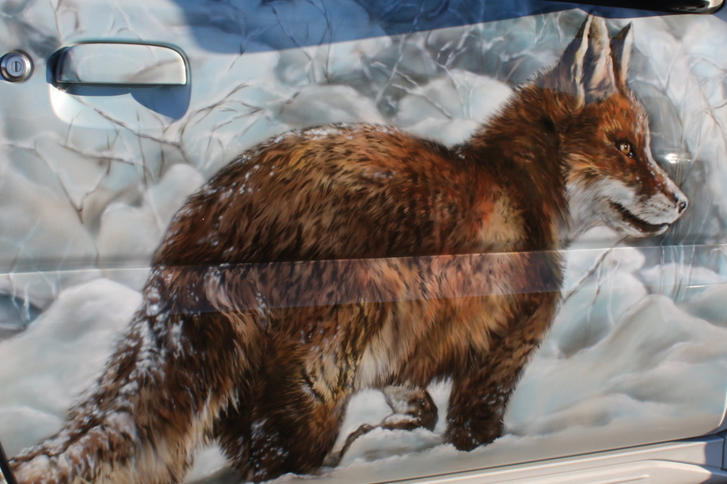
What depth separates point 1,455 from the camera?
1.53 metres

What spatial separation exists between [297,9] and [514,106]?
0.44 meters

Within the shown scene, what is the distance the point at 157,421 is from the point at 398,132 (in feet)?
2.15

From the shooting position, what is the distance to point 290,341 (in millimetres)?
1659

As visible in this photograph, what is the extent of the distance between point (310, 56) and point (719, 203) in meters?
0.90

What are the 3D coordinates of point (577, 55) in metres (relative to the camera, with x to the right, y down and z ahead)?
(0.41, -0.36, 1.82)

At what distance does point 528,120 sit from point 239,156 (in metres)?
0.56

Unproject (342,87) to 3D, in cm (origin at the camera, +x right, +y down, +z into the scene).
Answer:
(-4, -27, 165)

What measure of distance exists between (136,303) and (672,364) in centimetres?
109

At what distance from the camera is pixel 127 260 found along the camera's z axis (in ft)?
5.08

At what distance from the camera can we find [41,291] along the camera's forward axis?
151 centimetres

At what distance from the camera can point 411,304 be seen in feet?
5.70

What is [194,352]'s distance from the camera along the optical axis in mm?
1603

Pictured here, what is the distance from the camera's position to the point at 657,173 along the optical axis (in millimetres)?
1880

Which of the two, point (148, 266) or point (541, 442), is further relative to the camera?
point (541, 442)

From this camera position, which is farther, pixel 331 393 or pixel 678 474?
pixel 678 474

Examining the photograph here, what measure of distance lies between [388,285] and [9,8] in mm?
784

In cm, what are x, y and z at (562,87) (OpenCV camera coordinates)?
(38, -29, 181)

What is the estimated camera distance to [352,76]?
165 cm

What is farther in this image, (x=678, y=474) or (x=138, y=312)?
(x=678, y=474)

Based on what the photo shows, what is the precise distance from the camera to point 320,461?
1.73 metres
